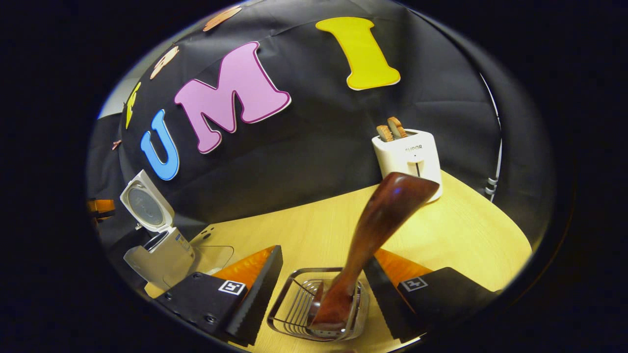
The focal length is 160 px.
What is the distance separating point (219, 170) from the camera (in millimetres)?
479

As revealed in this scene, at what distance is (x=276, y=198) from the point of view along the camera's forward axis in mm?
555

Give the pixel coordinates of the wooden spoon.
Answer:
[373,235]

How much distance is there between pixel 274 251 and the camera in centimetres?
12.8

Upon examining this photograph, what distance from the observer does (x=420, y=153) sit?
23.7 cm

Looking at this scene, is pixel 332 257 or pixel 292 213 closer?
pixel 332 257

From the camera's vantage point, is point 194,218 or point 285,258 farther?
point 194,218

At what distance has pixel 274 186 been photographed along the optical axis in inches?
20.46

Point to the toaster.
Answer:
[411, 159]

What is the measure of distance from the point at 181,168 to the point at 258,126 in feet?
1.329

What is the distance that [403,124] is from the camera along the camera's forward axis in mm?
383

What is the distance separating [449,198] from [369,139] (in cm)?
28.2

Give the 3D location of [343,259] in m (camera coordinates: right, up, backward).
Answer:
(0.051, -0.159, -0.248)

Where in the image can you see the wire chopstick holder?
[295, 306]

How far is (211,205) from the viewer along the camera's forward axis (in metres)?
0.594

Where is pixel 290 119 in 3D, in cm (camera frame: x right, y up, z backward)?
(-6.5, 18.9, -38.8)

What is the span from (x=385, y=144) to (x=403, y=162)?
5.3 cm

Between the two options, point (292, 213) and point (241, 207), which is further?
point (241, 207)

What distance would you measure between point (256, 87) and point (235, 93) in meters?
0.064

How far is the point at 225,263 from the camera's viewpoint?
0.349m
